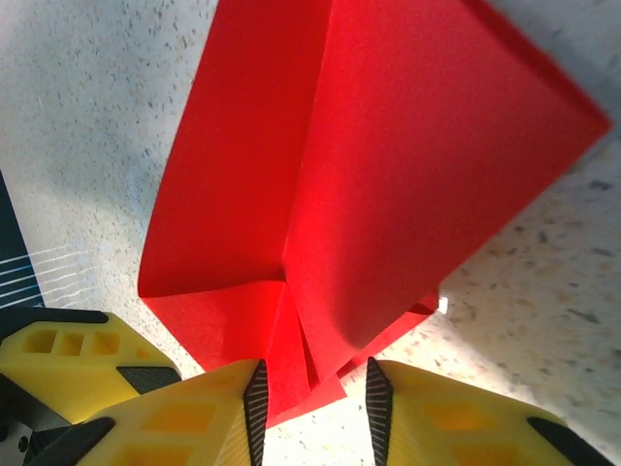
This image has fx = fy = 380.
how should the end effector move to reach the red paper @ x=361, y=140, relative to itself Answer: 11 millimetres right, then 51 millimetres up, then 32 millimetres forward
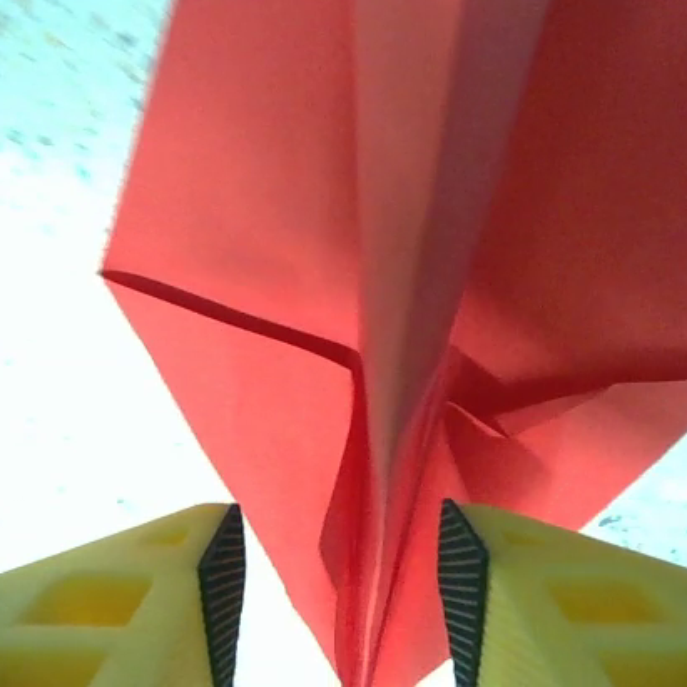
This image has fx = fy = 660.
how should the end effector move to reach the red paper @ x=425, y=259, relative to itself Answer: 15 millimetres right, then 26 millimetres up, then 38 millimetres forward
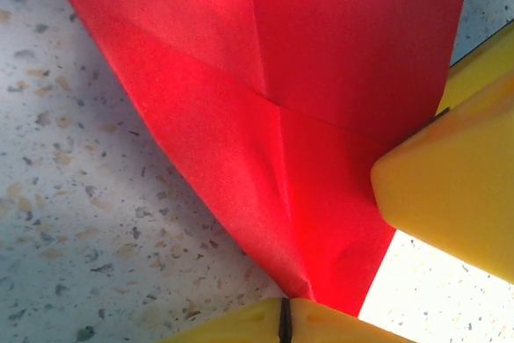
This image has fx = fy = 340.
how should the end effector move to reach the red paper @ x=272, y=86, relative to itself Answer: 4 millimetres left, then 57 millimetres up, then 21 millimetres forward
